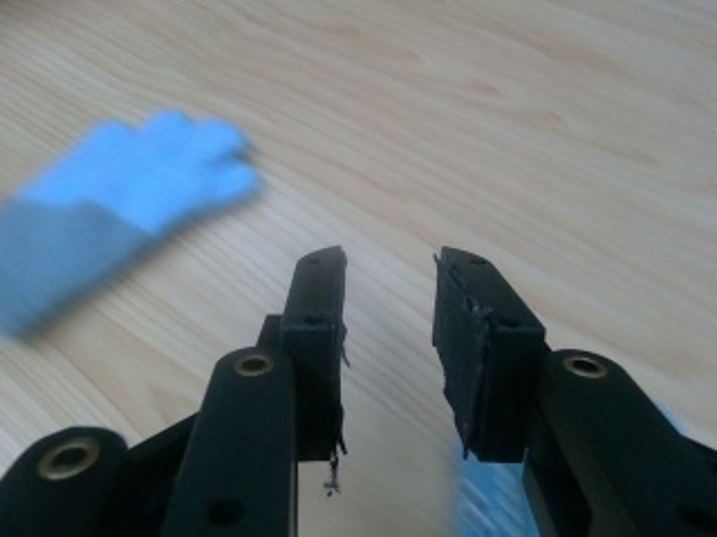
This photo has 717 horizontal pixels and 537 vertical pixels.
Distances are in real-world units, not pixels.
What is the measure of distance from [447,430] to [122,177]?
0.171 metres

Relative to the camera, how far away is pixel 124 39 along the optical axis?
277mm

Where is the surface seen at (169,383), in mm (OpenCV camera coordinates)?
(-67, 41, 170)

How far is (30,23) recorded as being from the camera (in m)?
0.280

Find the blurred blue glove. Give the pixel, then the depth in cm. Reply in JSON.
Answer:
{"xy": [95, 213], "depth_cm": 20.0}

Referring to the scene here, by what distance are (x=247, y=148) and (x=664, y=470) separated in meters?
0.215

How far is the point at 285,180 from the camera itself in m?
0.224

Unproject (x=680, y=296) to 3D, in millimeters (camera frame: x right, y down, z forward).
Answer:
(130, 11, 200)

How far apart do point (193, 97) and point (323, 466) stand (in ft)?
0.643

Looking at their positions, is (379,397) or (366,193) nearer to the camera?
(379,397)

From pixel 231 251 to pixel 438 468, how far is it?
0.376 feet

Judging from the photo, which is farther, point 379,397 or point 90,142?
point 90,142

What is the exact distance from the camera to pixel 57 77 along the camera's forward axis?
255mm

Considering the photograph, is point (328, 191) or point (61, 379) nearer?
point (61, 379)

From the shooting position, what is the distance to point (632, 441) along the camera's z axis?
57mm

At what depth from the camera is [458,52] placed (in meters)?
0.284

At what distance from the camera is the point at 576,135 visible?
0.250 metres

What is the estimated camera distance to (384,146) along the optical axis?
9.40 inches
